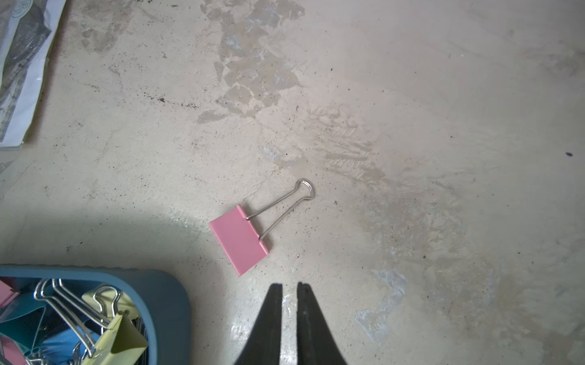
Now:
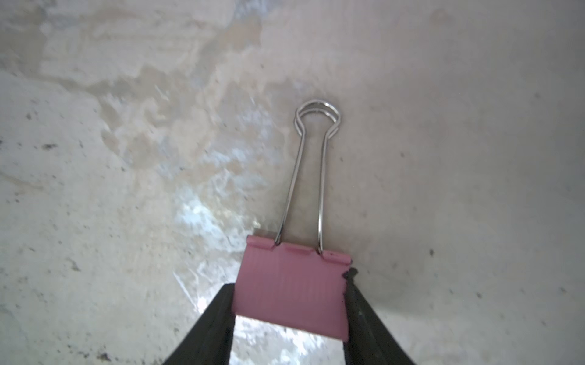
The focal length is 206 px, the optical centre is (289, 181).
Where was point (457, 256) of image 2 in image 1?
[342, 71]
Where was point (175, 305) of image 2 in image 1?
[209, 78]
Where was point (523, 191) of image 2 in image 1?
[370, 50]
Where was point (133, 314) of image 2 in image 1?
[185, 81]
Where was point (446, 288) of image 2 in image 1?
[335, 84]
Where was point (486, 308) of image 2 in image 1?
[351, 94]
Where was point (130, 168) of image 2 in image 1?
[209, 19]
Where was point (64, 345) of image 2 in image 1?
[141, 92]
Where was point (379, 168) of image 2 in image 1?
[315, 34]
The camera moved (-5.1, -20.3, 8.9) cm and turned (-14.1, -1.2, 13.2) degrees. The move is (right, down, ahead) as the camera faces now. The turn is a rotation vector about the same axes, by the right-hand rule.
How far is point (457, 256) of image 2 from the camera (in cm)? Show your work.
In image 1: (342, 71)
Lens distortion: small, but non-square pixels can throw off triangulation
Estimated depth ~ 9.7 cm
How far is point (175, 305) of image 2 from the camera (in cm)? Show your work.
In image 1: (209, 78)
Lens distortion: small, but non-square pixels can throw off triangulation
Estimated depth ~ 11.5 cm
